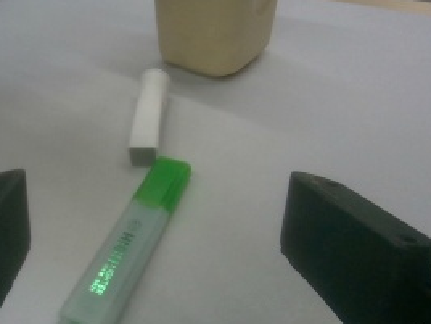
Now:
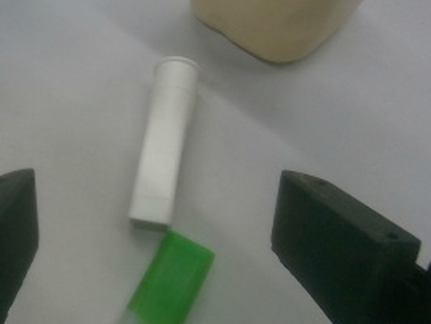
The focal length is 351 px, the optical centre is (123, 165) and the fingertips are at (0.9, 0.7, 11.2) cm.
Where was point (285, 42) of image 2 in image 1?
[222, 58]
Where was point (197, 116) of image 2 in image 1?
[170, 109]
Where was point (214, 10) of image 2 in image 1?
[174, 49]
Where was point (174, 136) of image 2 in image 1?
[154, 104]
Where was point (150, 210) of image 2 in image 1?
[143, 141]
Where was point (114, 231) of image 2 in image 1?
[114, 169]
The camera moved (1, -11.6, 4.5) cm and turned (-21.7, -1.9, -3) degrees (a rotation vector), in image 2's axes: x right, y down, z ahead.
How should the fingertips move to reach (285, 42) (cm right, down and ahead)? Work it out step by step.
Match in image 1: (222, 58)
Lens distortion: small
With the camera's turn undone = (222, 58) rotated by (21.7, 1.9, 3) degrees = (269, -111)
Disparity in y = -111 - 42 = -153 px
Pixels from centre = -111 - 165 = -276 px
Depth = (focal length · move down - pixels from centre · move ahead) / disparity = (351 · (-11.6) - (-276) · 4.5) / (-153) = (-4071.6 - (-1242)) / (-153) = -2829.6 / (-153) = 18.5 cm
Right of the camera = (x - centre x) · depth / focal length = (285 - 123) · 18.5 / 351 = 8.5 cm
Down from the camera = (y - centre y) · depth / focal length = (42 - 165) · 18.5 / 351 = -6.5 cm
Offset = (right, down, depth) - fingertips = (8.5, -6.5, 18.5) - (0.9, 0.7, 11.2) = (7.6, -7.2, 7.3) cm
If I closed now, would that point be between the fingertips? no
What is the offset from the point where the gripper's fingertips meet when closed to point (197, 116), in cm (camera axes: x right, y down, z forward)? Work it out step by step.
Match in image 1: (170, 109)
Lens distortion: small
With the camera's turn undone = (170, 109) rotated by (21.7, 1.9, 3) degrees = (197, -41)
Disparity in y = -41 - 116 = -157 px
Pixels from centre = -41 - 165 = -206 px
Depth = (focal length · move down - pixels from centre · move ahead) / disparity = (351 · (-11.6) - (-206) · 4.5) / (-157) = (-4071.6 - (-927)) / (-157) = -3144.6 / (-157) = 20.0 cm
Right of the camera = (x - centre x) · depth / focal length = (197 - 123) · 20.0 / 351 = 4.2 cm
Down from the camera = (y - centre y) · depth / focal length = (116 - 165) · 20.0 / 351 = -2.8 cm
Offset = (right, down, depth) - fingertips = (4.2, -2.8, 20.0) - (0.9, 0.7, 11.2) = (3.3, -3.5, 8.8) cm
If I closed now, would that point be between the fingertips? no
